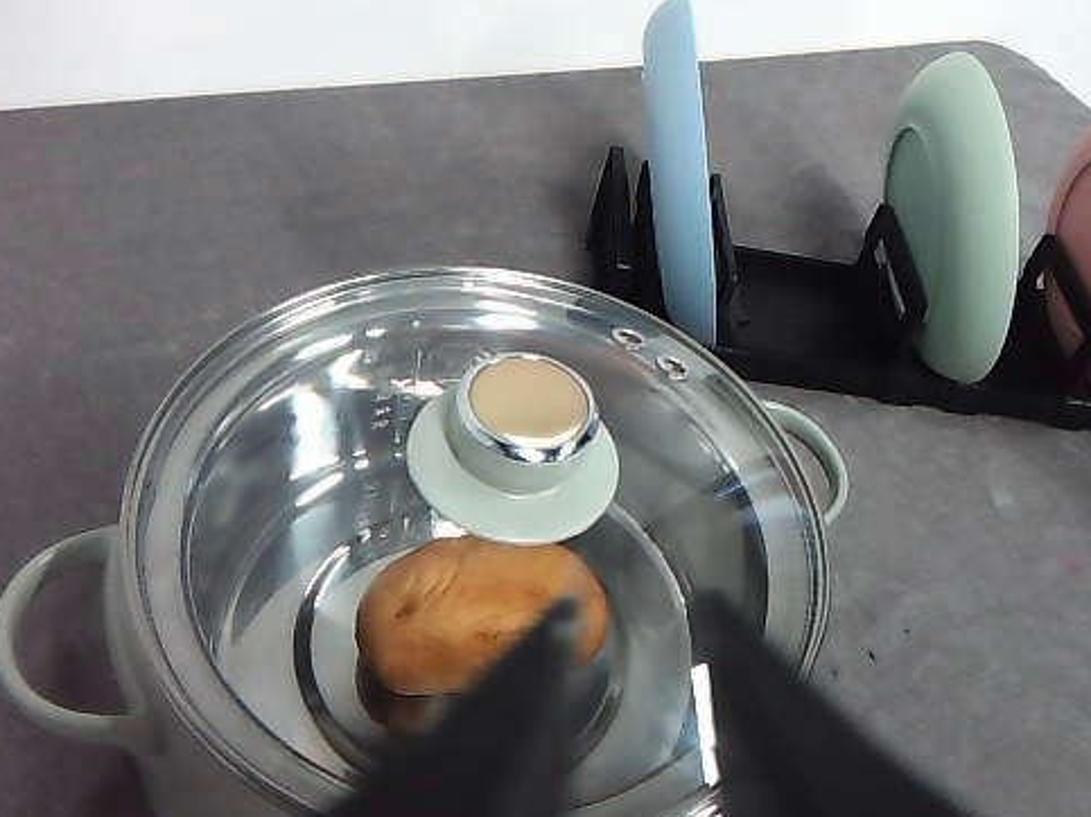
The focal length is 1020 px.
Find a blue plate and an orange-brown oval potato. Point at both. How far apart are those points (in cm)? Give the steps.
Blue plate: at (671, 59), depth ~ 51.0 cm
Orange-brown oval potato: at (446, 612), depth ~ 37.6 cm
Difference in the image plane ~ 25.9 cm
Depth difference = 51.0 - 37.6 = 13.4 cm
Total distance = sqrt(difference in the image plane**2 + depth difference**2) = sqrt(25.9**2 + 13.4**2) = 29.2 cm
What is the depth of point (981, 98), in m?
0.562
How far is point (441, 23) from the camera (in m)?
0.772
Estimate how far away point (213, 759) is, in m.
0.289
